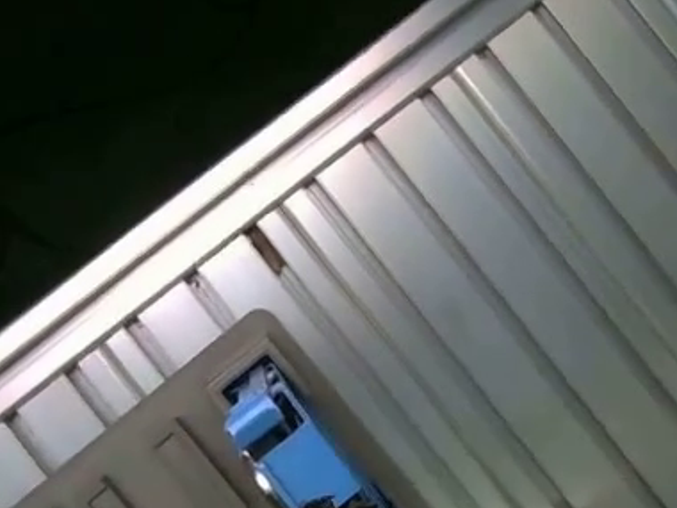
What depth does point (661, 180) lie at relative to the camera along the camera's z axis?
1.312 ft

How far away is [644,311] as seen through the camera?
395 mm

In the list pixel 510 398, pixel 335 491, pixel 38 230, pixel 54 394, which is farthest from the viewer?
pixel 38 230

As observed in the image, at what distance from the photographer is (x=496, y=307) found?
0.386 metres

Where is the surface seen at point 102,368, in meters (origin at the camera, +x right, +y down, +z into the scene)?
(-0.123, 0.060, 0.358)

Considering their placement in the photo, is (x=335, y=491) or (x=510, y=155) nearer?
(x=335, y=491)

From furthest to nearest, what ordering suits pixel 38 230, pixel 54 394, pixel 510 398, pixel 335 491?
pixel 38 230
pixel 510 398
pixel 54 394
pixel 335 491

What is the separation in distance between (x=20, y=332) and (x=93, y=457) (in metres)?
0.075

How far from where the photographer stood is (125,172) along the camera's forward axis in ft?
3.855

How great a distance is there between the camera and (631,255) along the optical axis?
0.395 metres

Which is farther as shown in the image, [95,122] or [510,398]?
[95,122]

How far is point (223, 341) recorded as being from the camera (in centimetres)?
36.0

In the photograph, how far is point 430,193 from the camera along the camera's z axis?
38.5 cm

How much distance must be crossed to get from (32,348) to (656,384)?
33.4cm

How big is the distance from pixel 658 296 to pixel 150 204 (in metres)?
0.930

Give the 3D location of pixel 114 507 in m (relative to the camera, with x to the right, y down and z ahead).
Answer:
(-0.111, 0.125, 0.338)

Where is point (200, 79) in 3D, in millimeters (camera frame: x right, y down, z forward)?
(-238, -300, 1200)

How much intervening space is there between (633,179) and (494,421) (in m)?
0.152

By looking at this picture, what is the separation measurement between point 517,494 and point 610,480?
0.167 feet

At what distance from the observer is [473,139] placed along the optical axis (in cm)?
38.9

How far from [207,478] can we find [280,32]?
1.011 m

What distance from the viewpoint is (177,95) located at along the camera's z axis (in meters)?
1.193

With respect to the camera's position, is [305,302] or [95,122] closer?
[305,302]
